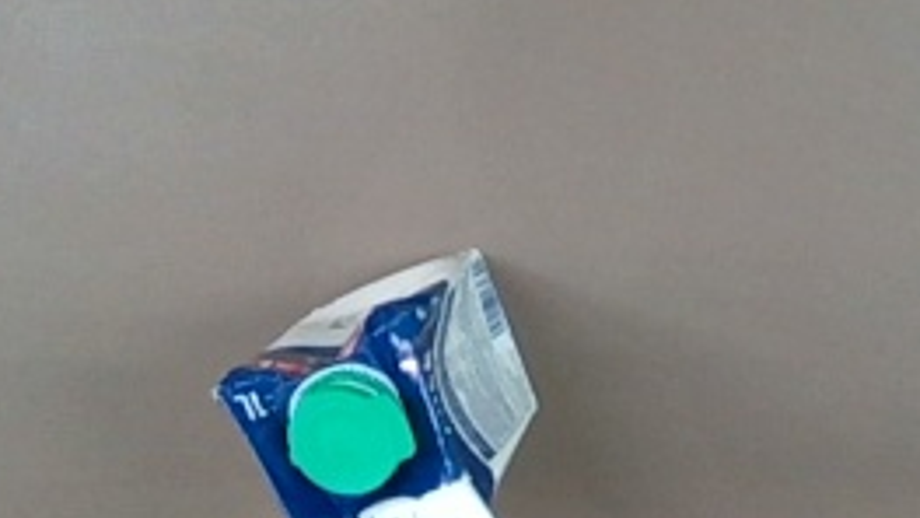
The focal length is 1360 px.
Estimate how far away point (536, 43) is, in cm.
53.5
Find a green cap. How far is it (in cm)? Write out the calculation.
Position in the image: (351, 439)
Opposite edges: (351, 365), (351, 495)
Size in the image = 495 − 365 = 130 px
Actual size ≈ 3.5 cm
Distance from the camera = focal length × actual size / size in the image = 1360 × 3.5 / 130 = 36.6 cm
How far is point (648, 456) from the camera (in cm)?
55.3
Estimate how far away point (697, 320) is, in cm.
54.6
